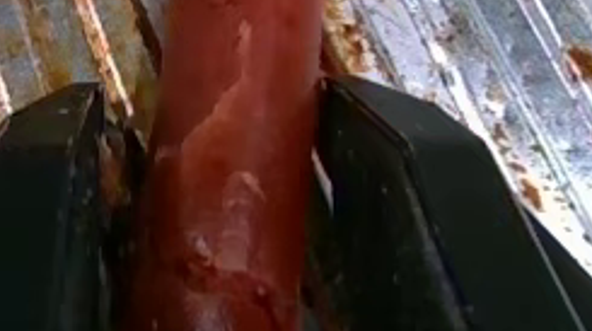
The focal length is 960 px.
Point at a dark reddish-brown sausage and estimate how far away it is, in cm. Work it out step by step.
Position in the image: (228, 85)
Edge pixels: (135, 216), (304, 222)
Size in pixels = sqrt((304 - 135)**2 + (222 - 216)**2) = 169 px
True size ~ 1.6 cm
Depth = focal length * true size / size in pixels = 960 * 1.6 / 169 = 9.1 cm
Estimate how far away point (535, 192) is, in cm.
11.6
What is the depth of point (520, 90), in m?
0.121
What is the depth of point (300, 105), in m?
0.099
